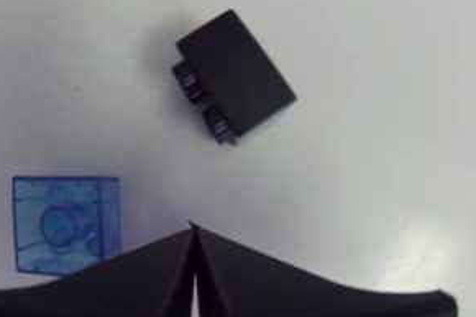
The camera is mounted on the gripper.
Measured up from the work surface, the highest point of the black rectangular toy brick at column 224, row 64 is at 3 centimeters.
